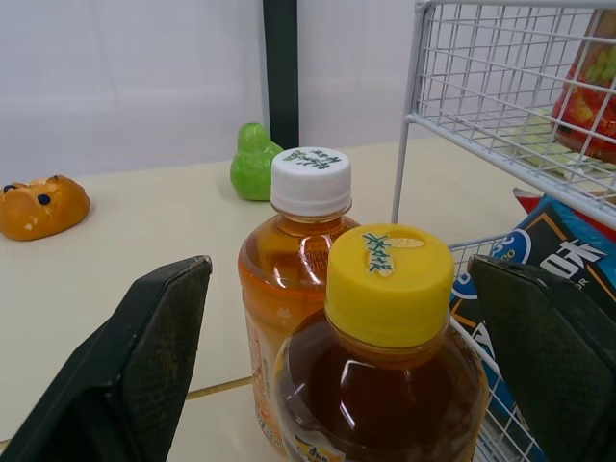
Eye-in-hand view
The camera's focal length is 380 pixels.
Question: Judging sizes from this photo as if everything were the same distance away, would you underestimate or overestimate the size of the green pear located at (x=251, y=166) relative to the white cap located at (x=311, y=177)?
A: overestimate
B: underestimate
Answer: B

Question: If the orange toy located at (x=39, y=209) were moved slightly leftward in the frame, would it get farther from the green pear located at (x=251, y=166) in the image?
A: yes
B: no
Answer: A

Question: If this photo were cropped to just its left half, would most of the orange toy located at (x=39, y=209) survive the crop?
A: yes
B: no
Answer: A

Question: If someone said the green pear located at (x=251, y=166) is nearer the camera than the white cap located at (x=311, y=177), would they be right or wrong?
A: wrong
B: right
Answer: A

